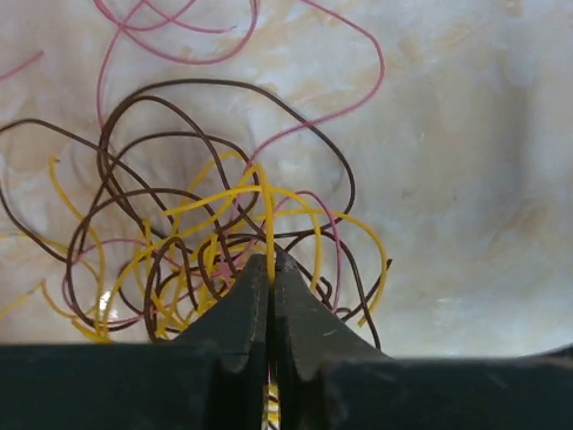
distance the spot at pixel (518,318) to the spot at pixel (368,412) (inches):
9
distance the spot at pixel (248,138) to the spot at pixel (454,200) (inches):
4
distance the spot at pixel (121,187) to the spot at pixel (454,202) (inches):
6
camera range to the spot at pixel (121,187) (inches):
8
